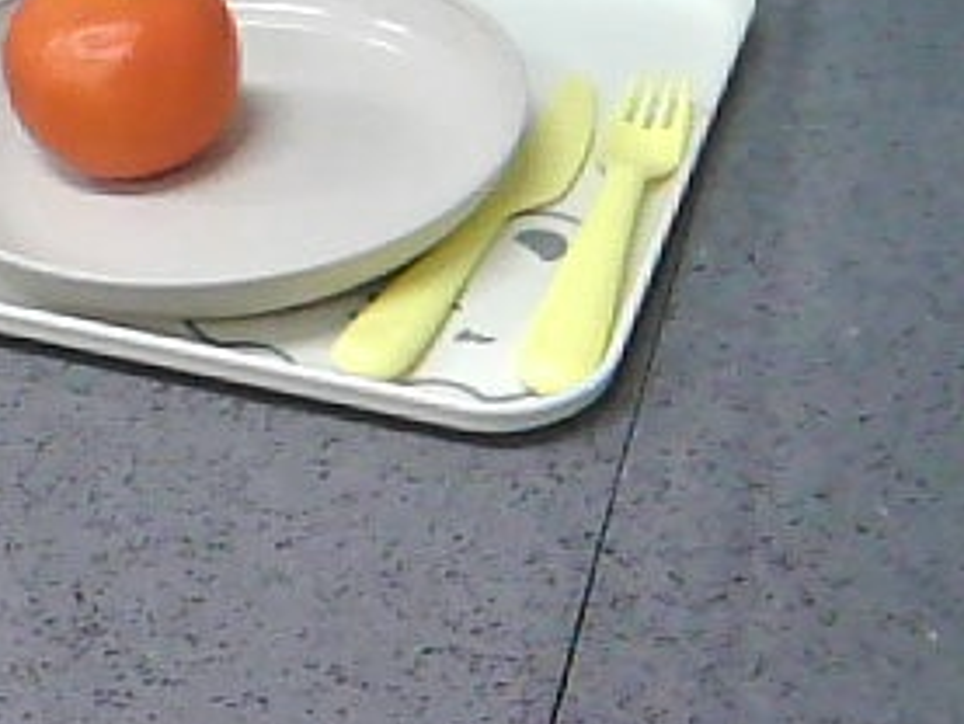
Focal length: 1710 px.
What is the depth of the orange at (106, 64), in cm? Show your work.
Physical span ≈ 7.0 cm
Edges: (5, 64), (238, 64)
Span in pixels = 238 - 5 = 233 px
Depth = focal length * physical span / span in pixels = 1710 * 7.0 / 233 = 51.4 cm
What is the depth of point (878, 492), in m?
0.435
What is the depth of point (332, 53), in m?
0.596
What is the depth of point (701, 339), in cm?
48.0
